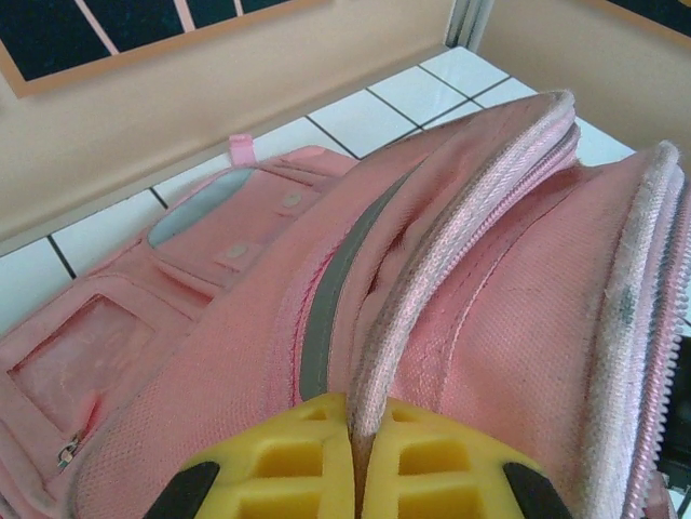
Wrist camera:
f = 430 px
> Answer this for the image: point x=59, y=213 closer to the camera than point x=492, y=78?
yes
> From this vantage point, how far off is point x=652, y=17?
19.6 inches
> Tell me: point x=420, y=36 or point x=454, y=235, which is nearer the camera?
point x=454, y=235
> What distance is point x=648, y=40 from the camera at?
20.0 inches
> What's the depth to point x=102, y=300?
13.3 inches
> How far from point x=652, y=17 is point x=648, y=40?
0.9 inches
